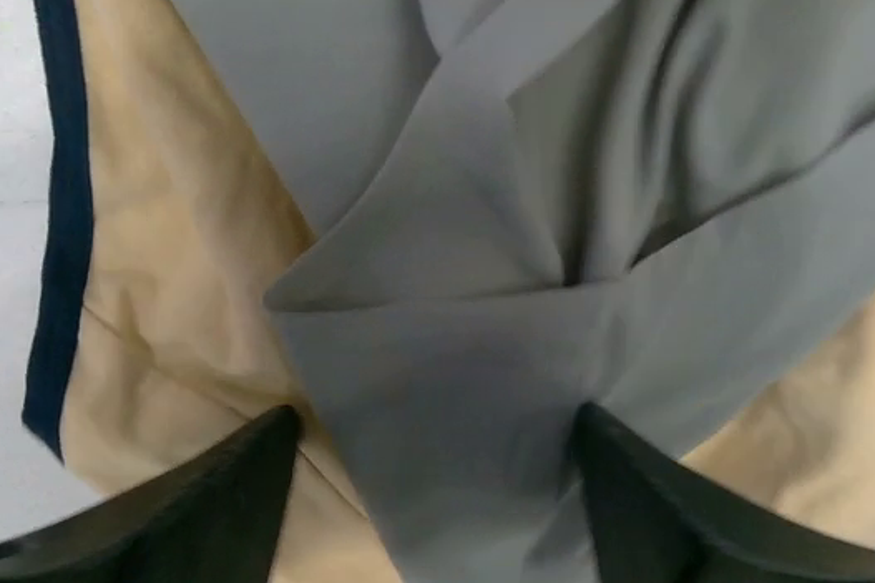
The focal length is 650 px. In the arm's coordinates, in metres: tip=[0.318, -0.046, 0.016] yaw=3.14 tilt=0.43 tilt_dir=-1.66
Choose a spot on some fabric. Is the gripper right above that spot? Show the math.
Fabric: at (857, 445)
Going straight down, the gripper lands at: (439, 412)
Error right in the image ~ 0.101 m
Error up in the image ~ -0.011 m
Image right, in the arm's axes = (cos(yaw), sin(yaw)) = (cos(3.14), sin(3.14)) = (-1.000, 0.002)
Image up, in the arm's axes = (-sin(yaw), cos(yaw)) = (-0.002, -1.000)
Move = error right * image right + error up * image up = 0.101 * (-1.000, 0.002) + (-0.011) * (-0.002, -1.000) = (-0.101, 0.011) m
Goal = tip + move = (0.318, -0.046) + (-0.101, 0.011) = (0.217, -0.035) m
Distance to move = sqrt((-0.101)**2 + 0.011**2) = 0.102 m
Lined up (within 0.02 m)? 0.102 >= 0.02, so no
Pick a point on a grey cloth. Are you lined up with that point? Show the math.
Grey cloth: at (606, 151)
Going straight down, the gripper lands at: (439, 412)
Error right in the image ~ 0.032 m
Error up in the image ~ 0.060 m
Image right, in the arm's axes = (cos(yaw), sin(yaw)) = (cos(3.14), sin(3.14)) = (-1.000, 0.002)
Image up, in the arm's axes = (-sin(yaw), cos(yaw)) = (-0.002, -1.000)
Move = error right * image right + error up * image up = 0.032 * (-1.000, 0.002) + 0.060 * (-0.002, -1.000) = (-0.032, -0.060) m
Goal = tip + move = (0.318, -0.046) + (-0.032, -0.060) = (0.286, -0.106) m
Distance to move = sqrt((-0.032)**2 + (-0.060)**2) = 0.068 m
Lined up (within 0.02 m)? 0.068 >= 0.02, so no
